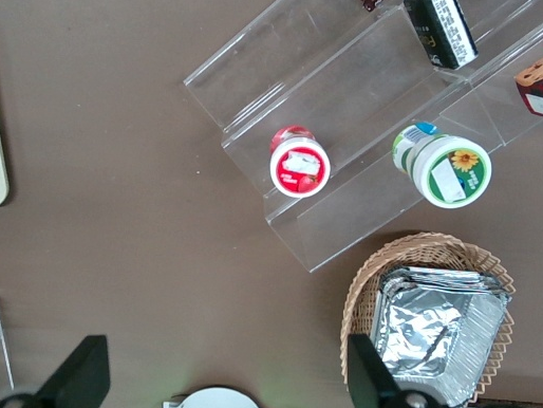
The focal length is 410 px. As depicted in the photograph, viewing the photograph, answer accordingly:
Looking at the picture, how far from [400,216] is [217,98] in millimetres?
301

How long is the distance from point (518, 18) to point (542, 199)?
274 millimetres

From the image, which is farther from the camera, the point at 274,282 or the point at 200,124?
the point at 274,282

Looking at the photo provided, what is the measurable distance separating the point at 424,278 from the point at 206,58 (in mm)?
389

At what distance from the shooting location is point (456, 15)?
0.36 metres

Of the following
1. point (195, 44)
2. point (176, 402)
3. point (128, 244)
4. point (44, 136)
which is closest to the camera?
point (195, 44)

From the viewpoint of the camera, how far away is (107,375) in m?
0.14

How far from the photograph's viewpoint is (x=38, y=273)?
599 millimetres

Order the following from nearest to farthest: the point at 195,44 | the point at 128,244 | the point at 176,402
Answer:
the point at 195,44 < the point at 128,244 < the point at 176,402

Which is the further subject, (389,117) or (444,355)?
(444,355)

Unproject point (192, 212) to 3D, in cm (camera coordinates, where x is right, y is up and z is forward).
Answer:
(-11.1, -1.3, 57.0)

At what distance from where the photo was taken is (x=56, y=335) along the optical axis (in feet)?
2.10

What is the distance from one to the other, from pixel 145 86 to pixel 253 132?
0.529 ft

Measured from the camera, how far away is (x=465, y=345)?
0.58 metres

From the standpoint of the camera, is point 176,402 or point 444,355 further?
point 176,402

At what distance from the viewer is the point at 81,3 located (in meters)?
0.47

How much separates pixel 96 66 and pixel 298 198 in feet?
1.02

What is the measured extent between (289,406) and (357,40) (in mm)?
593

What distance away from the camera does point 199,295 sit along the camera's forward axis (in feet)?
2.04

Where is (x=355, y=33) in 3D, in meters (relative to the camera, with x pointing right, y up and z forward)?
(0.101, 0.206, 0.489)

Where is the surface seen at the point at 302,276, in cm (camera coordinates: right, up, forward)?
(4.6, -10.8, 61.3)

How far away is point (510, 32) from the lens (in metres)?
0.40

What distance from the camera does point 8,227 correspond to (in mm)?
571
